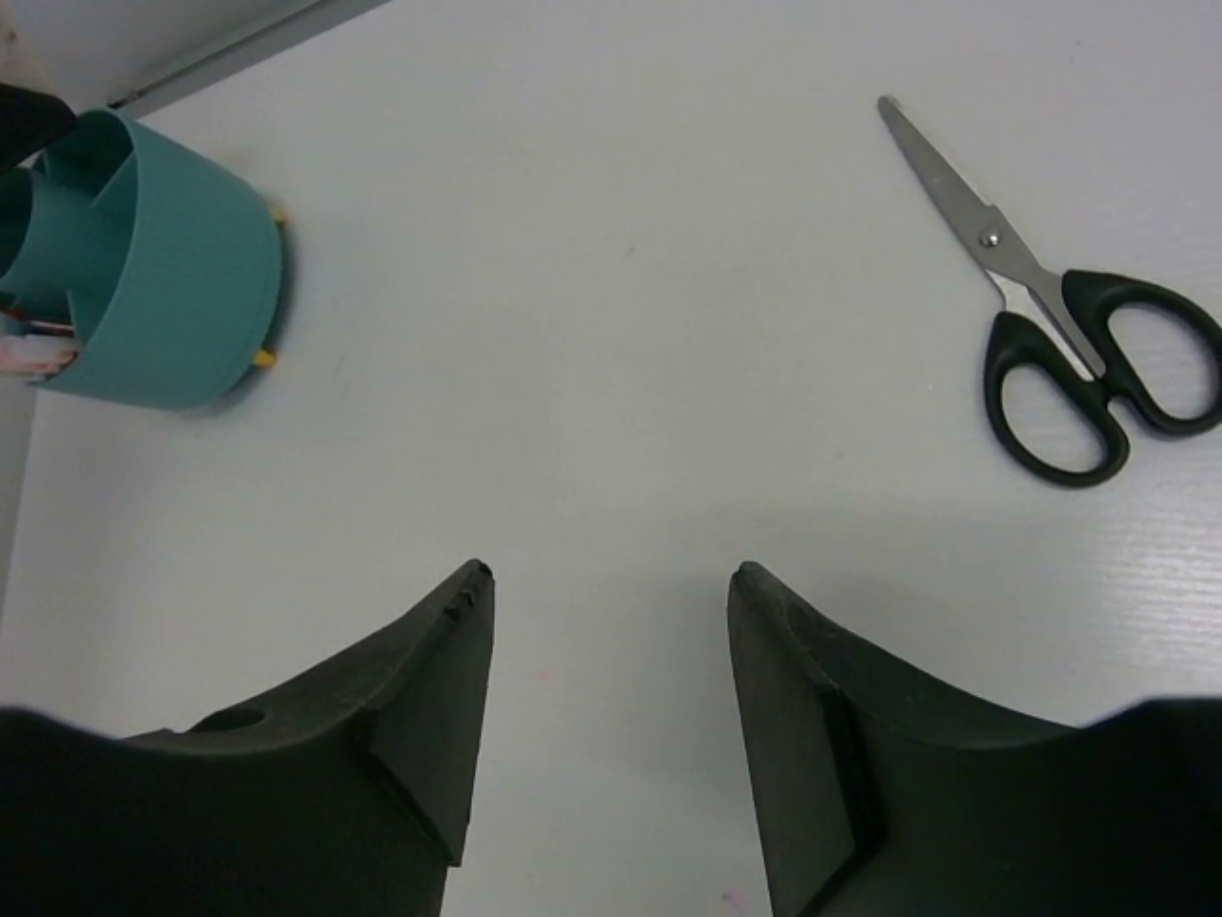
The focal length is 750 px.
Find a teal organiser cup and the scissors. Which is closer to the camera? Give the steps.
Teal organiser cup: pixel (138, 243), depth ≈ 34.6 cm
Scissors: pixel (1062, 339), depth ≈ 23.0 cm
Depths: 23.0 < 34.6
Closer to the camera: scissors
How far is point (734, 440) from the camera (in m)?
0.285
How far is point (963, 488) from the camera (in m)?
0.243
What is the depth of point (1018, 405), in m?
0.237
